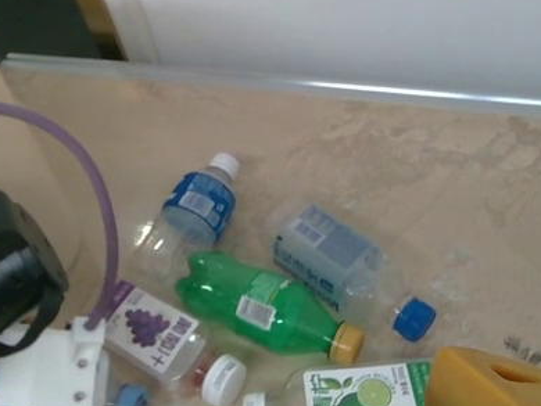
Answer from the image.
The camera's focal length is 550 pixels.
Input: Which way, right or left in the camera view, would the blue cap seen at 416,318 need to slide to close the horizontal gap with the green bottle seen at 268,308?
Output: left
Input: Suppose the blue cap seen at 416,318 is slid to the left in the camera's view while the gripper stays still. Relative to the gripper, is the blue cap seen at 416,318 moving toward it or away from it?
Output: toward it
